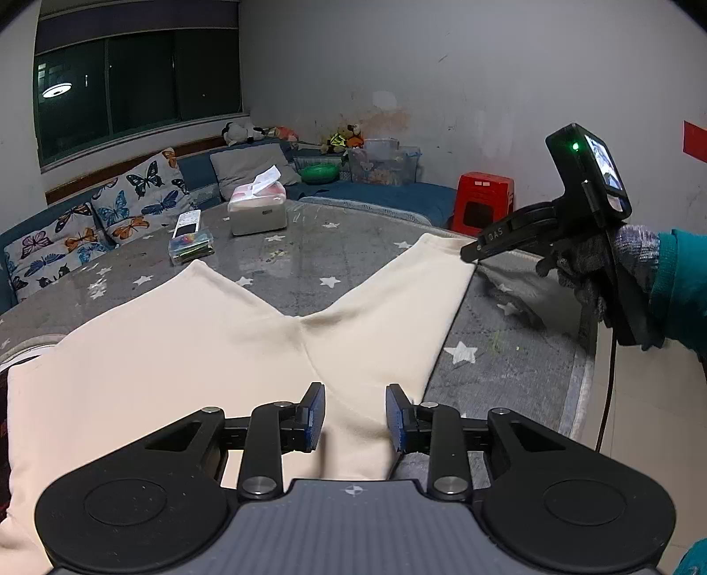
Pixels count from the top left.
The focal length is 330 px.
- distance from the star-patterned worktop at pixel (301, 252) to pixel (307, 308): 0.4 ft
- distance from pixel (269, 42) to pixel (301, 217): 9.5 ft
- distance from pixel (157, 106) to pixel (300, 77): 4.3 ft
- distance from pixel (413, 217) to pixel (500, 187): 1.7 ft
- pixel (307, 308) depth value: 1.0 ft
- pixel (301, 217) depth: 1.7 ft
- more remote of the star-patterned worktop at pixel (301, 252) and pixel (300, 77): pixel (300, 77)
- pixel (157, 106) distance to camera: 6.8 ft
